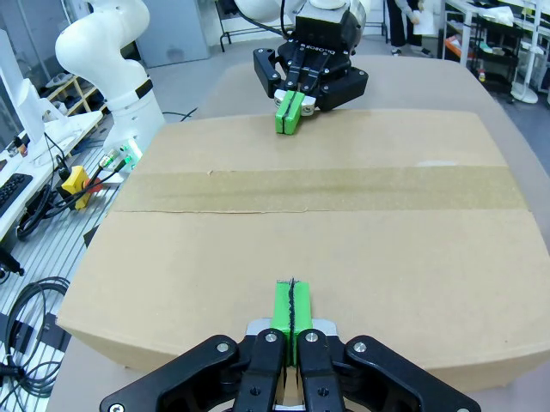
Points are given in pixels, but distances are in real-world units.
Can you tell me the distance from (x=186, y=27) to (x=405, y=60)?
330.2 centimetres

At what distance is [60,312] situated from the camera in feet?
0.592

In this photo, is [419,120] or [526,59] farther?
[526,59]

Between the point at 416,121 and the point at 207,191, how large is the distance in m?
0.203

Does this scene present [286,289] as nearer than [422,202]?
Yes

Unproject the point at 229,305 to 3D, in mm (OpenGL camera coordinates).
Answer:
(-26, -50, -164)

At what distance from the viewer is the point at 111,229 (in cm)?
21.9

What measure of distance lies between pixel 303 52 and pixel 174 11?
355.8cm

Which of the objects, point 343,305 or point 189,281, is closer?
point 343,305

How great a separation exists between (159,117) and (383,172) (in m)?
0.612

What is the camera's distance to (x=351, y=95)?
0.960ft

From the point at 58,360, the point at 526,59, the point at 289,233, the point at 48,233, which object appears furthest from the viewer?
the point at 526,59

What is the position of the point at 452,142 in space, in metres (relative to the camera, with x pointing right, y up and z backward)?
(0.156, 0.064, -0.242)

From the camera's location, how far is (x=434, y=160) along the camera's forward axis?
228mm

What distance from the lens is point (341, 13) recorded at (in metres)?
0.268

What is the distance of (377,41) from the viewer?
3.125m

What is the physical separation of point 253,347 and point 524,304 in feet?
0.493

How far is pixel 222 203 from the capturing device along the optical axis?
0.228 metres

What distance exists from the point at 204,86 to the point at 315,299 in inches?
117.06

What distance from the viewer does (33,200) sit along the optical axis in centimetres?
64.5

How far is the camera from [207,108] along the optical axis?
0.576 metres

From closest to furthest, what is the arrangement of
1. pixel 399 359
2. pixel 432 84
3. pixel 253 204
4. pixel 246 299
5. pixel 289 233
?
pixel 399 359 < pixel 246 299 < pixel 289 233 < pixel 253 204 < pixel 432 84

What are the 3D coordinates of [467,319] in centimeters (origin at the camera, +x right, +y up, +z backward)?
(9.9, -5.5, -13.4)
